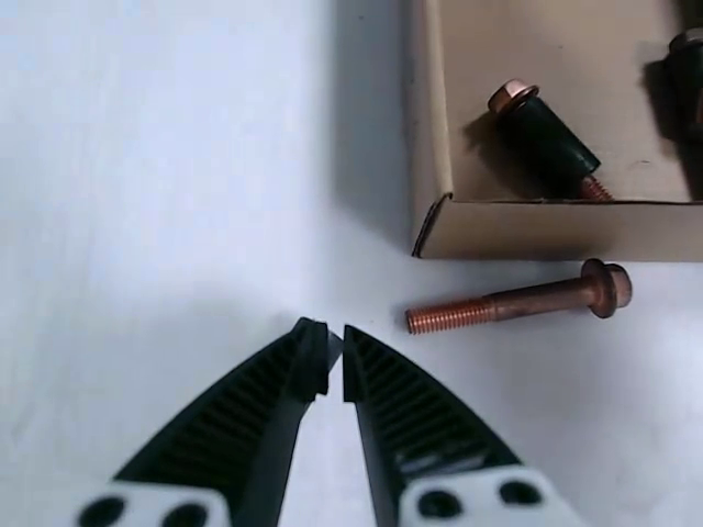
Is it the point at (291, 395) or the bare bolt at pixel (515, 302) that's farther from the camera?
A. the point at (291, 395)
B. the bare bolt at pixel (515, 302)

B

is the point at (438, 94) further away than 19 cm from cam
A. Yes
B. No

B

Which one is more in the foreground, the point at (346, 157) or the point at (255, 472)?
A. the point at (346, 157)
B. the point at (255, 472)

B

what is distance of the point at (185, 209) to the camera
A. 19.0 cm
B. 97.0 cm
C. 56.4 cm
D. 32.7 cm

A

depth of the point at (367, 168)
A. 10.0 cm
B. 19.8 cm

B

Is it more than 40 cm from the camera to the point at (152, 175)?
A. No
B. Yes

A

